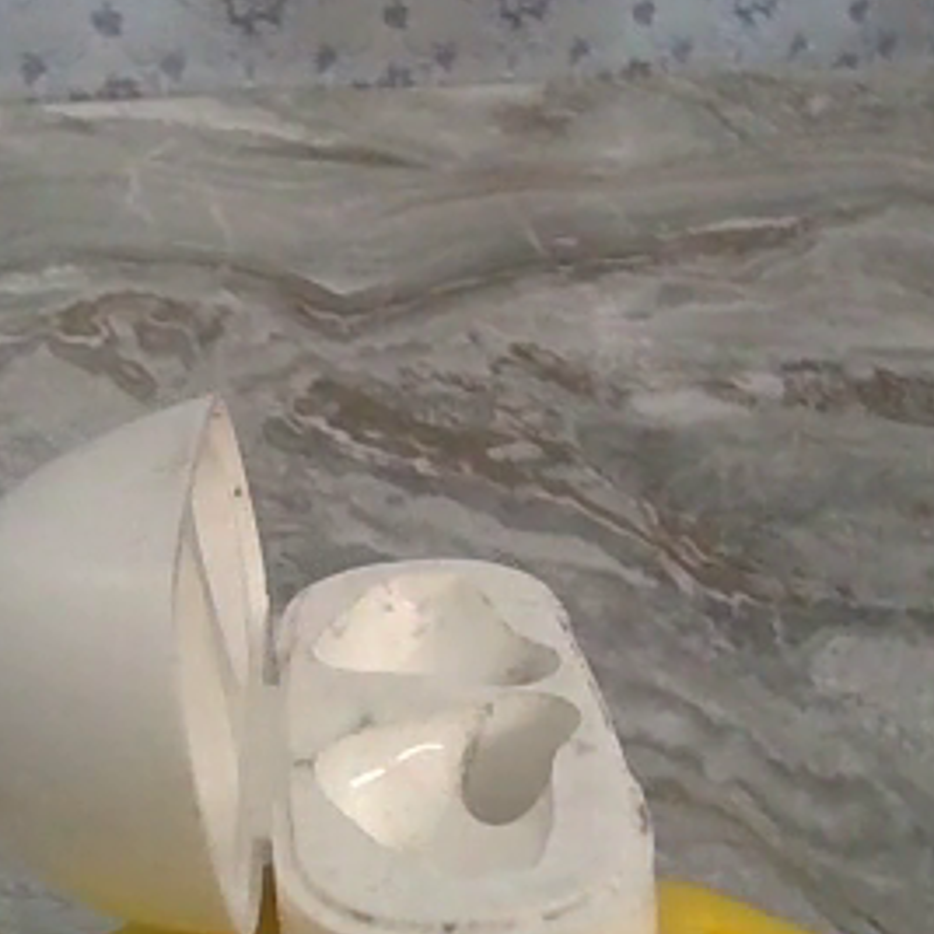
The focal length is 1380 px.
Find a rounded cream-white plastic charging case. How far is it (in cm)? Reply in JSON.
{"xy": [404, 753], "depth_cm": 7.4}
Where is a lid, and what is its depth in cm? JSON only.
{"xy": [92, 655], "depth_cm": 6.6}
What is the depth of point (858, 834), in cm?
32.4
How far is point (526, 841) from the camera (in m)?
0.071
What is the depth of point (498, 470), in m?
0.394
